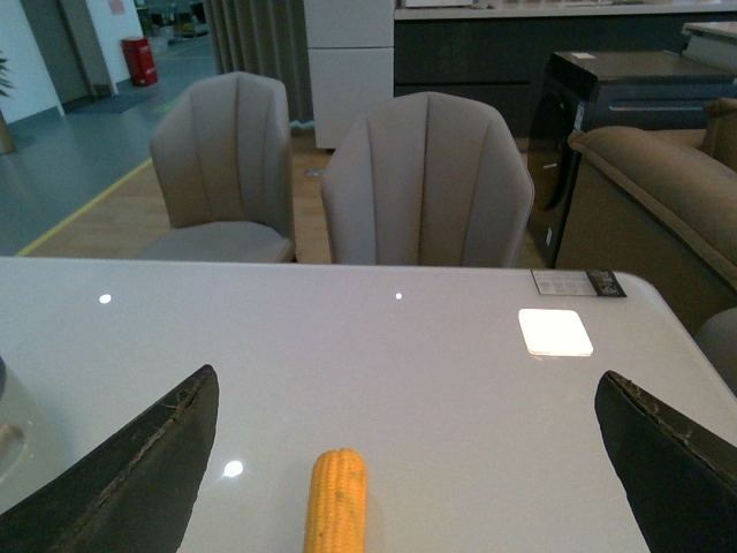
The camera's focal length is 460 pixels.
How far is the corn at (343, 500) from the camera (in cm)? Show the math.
Actual size ≈ 4.8 cm
Endpoints: (309, 499), (365, 502)
Size in the image = √((365 − 309)² + (502 − 499)²) = 56 px
Distance from the camera = focal length × actual size ÷ size in the image = 460 × 4.8 ÷ 56 = 39.4 cm
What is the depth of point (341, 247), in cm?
108.7
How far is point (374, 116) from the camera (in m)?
1.048
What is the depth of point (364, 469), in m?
0.420
